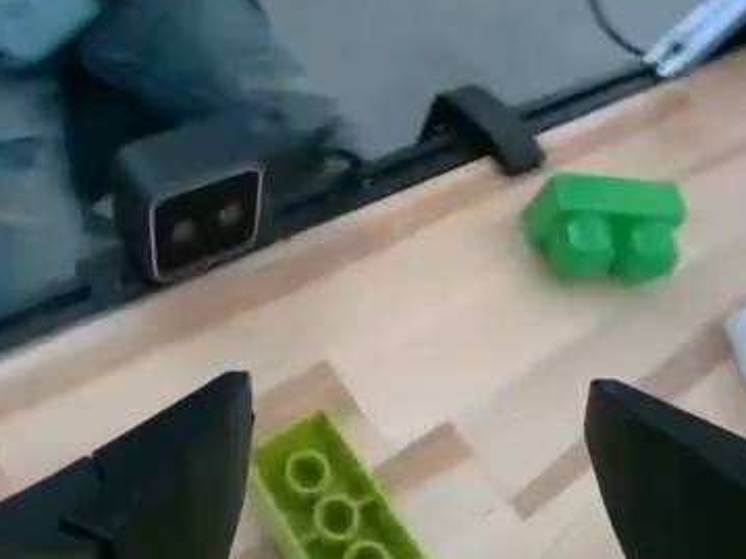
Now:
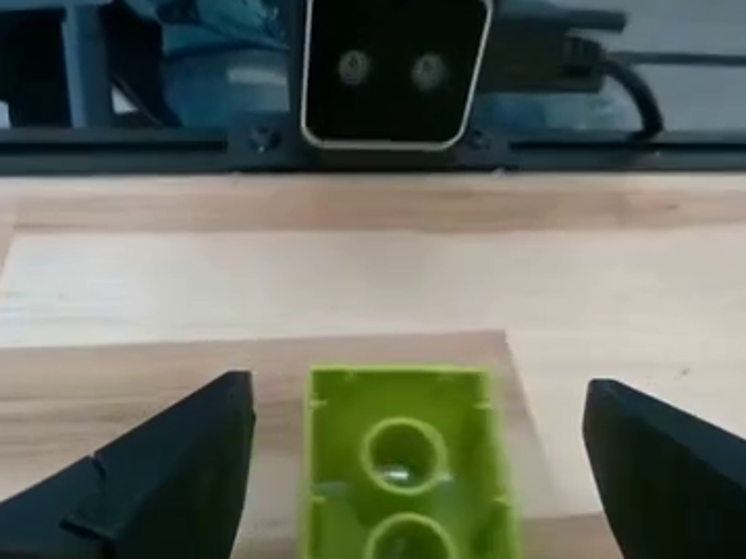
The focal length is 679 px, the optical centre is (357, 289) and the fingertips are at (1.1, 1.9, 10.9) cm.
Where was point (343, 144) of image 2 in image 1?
[180, 271]
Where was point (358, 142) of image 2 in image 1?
[189, 265]
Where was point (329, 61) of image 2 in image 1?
[167, 233]
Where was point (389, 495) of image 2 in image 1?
[311, 494]
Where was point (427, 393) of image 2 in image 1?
[304, 433]
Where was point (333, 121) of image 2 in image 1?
[172, 259]
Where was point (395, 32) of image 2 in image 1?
[205, 202]
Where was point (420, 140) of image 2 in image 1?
[229, 247]
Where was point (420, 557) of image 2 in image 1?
[337, 514]
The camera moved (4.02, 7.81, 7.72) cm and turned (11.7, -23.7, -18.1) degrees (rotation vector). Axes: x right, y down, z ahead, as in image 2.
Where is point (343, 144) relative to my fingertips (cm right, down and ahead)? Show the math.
Match in image 1: (180, 271)
Lens distortion: small
With the camera's turn undone = (180, 271) rotated by (-11.7, 23.7, 18.1) degrees = (454, 400)
Parallax in y = 400 - 144 = 256 px
Pixels from centre = 400 - 289 = 111 px
Depth = (focal length · move down - pixels from centre · move ahead) / parallax = (679 · 7.81 - 111 · 7.72) / 256 = (5302.99 - 856.92) / 256 = 4446.07 / 256 = 17.4 cm
Right of the camera = (x - centre x) · depth / focal length = (343 - 357) · 17.4 / 679 = -0.4 cm
Down from the camera = (y - centre y) · depth / focal length = (144 - 289) · 17.4 / 679 = -3.7 cm
From the fingertips = (right, down, depth) - fingertips = (-0.4, -3.7, 17.4) - (1.1, 1.9, 10.9) = (-1.5, -5.6, 6.5) cm
If I closed now, would that point be between the fingertips? no
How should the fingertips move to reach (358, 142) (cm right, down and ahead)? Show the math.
Match in image 1: (189, 265)
Lens distortion: small
With the camera's turn undone = (189, 265) rotated by (-11.7, 23.7, 18.1) degrees = (464, 397)
Parallax in y = 397 - 142 = 255 px
Pixels from centre = 397 - 289 = 108 px
Depth = (focal length · move down - pixels from centre · move ahead) / parallax = (679 · 7.81 - 108 · 7.72) / 255 = (5302.99 - 833.76) / 255 = 4469.23 / 255 = 17.5 cm
Right of the camera = (x - centre x) · depth / focal length = (358 - 357) · 17.5 / 679 = 0.0 cm
Down from the camera = (y - centre y) · depth / focal length = (142 - 289) · 17.5 / 679 = -3.8 cm
From the fingertips = (right, down, depth) - fingertips = (0.0, -3.8, 17.5) - (1.1, 1.9, 10.9) = (-1.1, -5.7, 6.6) cm
If I closed now, would that point be between the fingertips? no
